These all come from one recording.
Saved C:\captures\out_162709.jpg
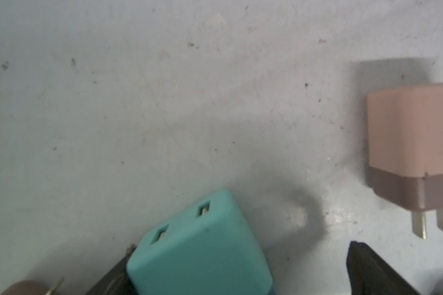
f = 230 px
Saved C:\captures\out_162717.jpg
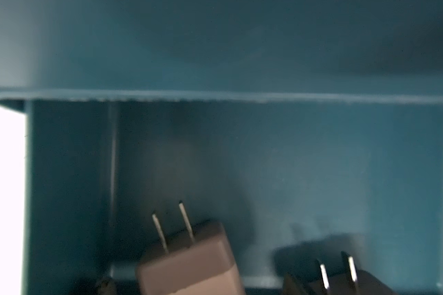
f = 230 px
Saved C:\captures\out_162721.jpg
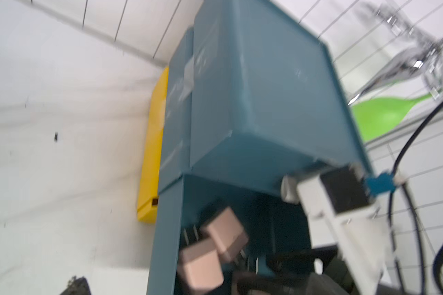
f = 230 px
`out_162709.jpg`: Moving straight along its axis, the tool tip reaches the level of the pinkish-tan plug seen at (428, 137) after 1.0 cm.
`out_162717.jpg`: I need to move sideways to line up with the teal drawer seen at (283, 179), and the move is 4.8 cm right.
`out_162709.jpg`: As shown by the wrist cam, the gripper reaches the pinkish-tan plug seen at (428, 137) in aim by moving up.
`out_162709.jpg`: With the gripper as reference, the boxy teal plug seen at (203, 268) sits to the left.
